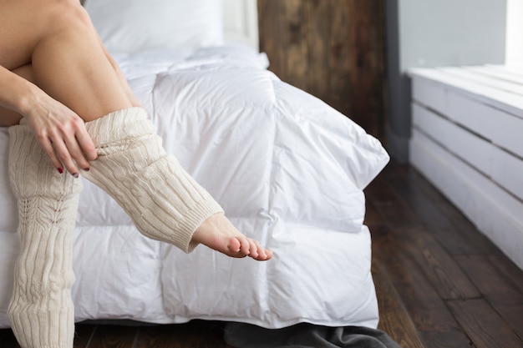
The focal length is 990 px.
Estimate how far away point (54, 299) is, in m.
1.893
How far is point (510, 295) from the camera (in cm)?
235.7
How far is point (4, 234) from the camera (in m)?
2.081
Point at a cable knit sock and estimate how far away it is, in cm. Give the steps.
Position in the image: (147, 178)
Edges: (99, 119), (195, 244)
Span in the image = √((195 − 99)² + (244 − 119)²) = 158 px
Physical span ≈ 29.0 cm
Distance = focal length × physical span / span in the image = 990 × 29.0 / 158 = 181.7 cm
